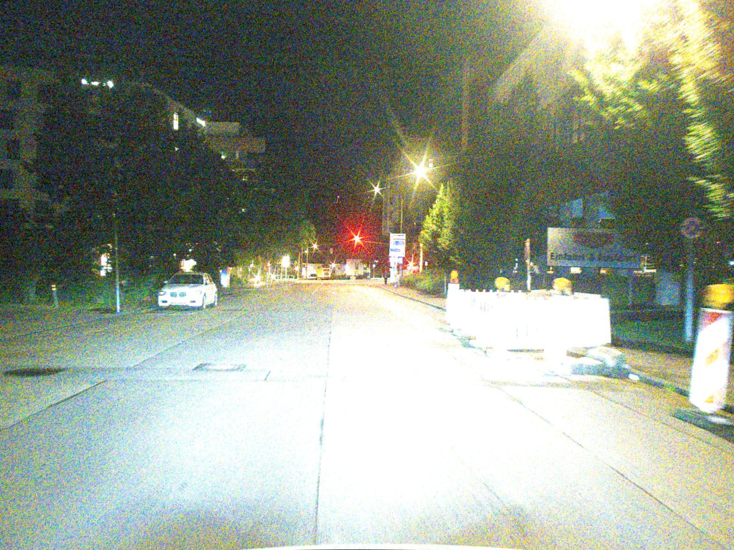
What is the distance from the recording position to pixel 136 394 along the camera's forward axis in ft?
30.7

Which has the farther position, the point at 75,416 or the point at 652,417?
the point at 652,417

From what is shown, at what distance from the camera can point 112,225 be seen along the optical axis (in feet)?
103

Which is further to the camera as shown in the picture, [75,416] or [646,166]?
[646,166]

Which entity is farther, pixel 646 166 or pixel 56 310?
pixel 56 310

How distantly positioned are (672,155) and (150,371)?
1105 cm

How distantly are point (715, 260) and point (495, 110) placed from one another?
24550 mm

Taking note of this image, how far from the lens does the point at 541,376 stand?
1183 cm

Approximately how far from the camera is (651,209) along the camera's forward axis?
16.5m

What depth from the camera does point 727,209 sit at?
486 inches

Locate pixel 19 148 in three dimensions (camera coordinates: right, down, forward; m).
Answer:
(-35.31, -12.24, 74.56)

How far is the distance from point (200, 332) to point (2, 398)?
30.2 ft

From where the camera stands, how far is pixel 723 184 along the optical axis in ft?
42.7

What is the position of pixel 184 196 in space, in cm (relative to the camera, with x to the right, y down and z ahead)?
(-846, -344, 3406)

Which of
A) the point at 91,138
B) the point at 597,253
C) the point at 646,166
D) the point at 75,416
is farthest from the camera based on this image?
the point at 91,138

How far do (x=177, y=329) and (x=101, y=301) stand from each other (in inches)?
444

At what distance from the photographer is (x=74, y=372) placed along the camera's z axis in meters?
11.1

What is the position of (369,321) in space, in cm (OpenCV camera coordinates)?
(6, 143, 2395)

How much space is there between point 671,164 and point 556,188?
2056cm

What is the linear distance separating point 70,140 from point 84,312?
434 inches

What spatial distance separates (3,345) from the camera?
581 inches

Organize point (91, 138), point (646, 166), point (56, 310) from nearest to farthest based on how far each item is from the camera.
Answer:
point (646, 166) < point (56, 310) < point (91, 138)

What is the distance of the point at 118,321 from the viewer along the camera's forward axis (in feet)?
71.3
